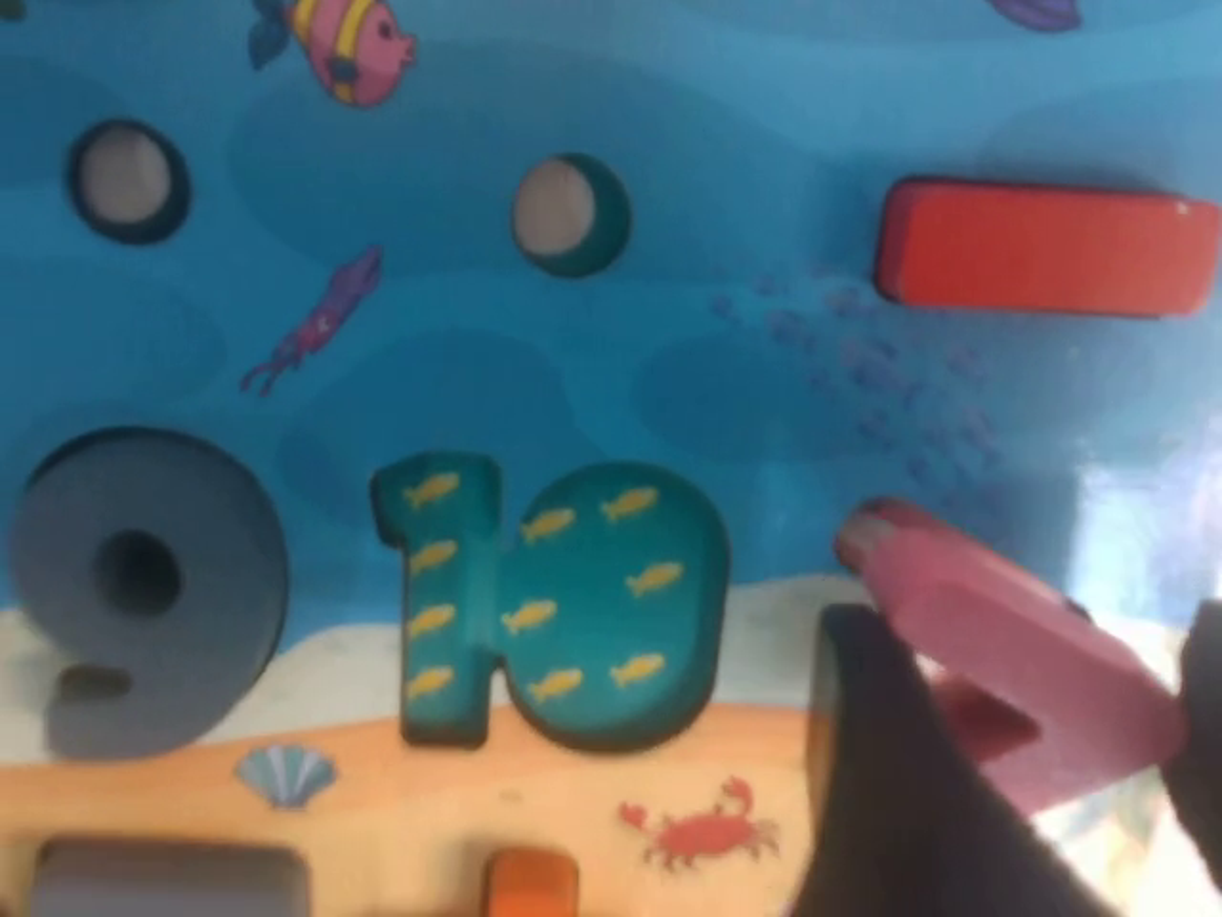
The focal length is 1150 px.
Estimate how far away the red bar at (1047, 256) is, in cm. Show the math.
Actual size ~ 1.3 cm
Opposite edges: (1045, 311), (1050, 185)
Size in pixels = sqrt((1050 - 1045)**2 + (311 - 185)**2) = 126 px
Depth = focal length * actual size / size in pixels = 1150 * 1.3 / 126 = 11.9 cm
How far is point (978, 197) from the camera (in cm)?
11.9
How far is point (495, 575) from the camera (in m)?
0.14
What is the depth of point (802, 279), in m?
0.13
